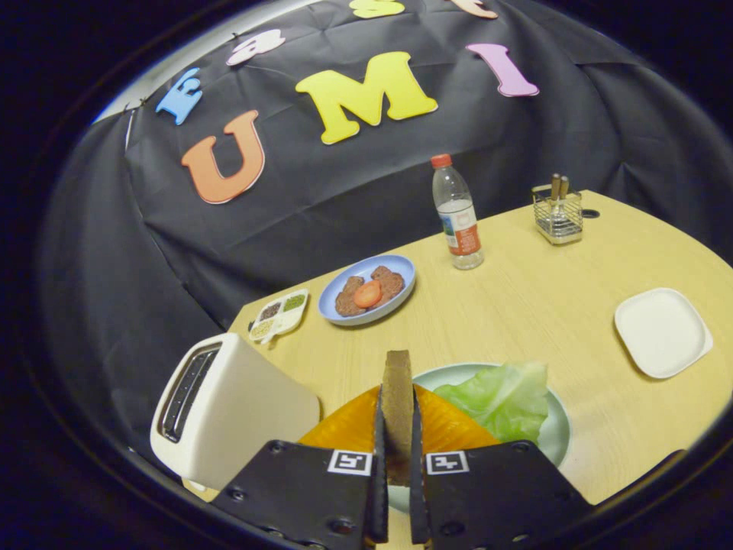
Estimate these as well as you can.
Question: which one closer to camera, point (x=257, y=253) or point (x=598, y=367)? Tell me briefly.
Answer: Point (x=598, y=367) is nearer.

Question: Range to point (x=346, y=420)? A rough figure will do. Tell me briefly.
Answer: That's 10 centimeters.

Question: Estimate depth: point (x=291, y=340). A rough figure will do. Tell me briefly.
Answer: Roughly 47 centimeters.

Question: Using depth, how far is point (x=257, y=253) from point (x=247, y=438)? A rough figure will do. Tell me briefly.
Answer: Around 72 centimeters.

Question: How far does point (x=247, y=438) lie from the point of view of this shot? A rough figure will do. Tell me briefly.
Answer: It's about 14 centimeters away.

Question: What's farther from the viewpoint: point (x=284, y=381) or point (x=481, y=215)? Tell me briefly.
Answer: Point (x=481, y=215) is further.

